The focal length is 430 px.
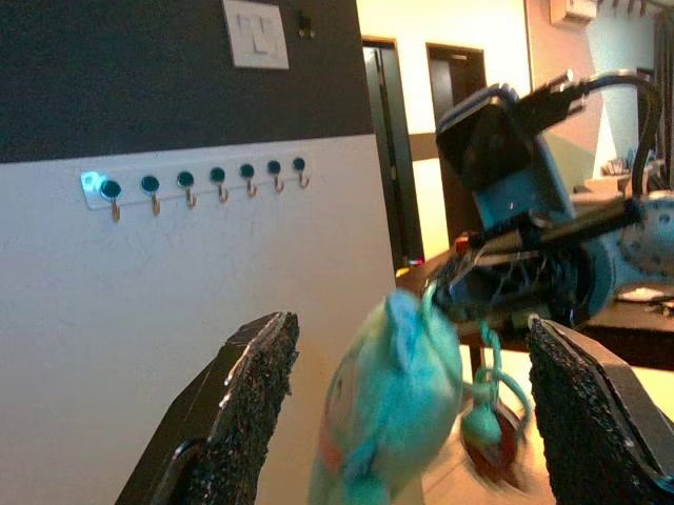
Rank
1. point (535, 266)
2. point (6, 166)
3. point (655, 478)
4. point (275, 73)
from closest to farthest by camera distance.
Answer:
point (655, 478)
point (535, 266)
point (6, 166)
point (275, 73)

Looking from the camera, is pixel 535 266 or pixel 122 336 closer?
pixel 535 266

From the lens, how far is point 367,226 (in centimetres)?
67.9

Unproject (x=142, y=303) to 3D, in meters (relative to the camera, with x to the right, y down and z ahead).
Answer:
(-0.217, 0.057, 0.466)

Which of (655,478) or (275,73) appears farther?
(275,73)

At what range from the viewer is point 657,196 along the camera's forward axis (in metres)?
0.236

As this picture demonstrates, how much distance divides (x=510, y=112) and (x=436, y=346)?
0.140 meters

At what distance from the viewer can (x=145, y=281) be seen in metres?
0.469

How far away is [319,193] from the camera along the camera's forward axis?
61.9cm

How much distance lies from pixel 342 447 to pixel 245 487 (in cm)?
4.8

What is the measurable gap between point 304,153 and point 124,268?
28.2 cm

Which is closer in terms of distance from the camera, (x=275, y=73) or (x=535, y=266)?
(x=535, y=266)

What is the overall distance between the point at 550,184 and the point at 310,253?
0.415m

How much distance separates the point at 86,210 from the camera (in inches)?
17.10

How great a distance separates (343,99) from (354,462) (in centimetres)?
60.5

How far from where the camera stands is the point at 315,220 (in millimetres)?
612

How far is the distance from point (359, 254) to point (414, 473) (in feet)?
1.787

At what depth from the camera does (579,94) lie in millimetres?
200

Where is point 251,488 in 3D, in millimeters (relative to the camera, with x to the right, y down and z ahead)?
(-18, 48, 85)

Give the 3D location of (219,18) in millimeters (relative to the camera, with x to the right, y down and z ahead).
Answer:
(-152, -293, 533)

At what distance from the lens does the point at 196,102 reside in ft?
1.689

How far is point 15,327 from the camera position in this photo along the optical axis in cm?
39.8

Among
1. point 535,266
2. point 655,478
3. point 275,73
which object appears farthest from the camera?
point 275,73
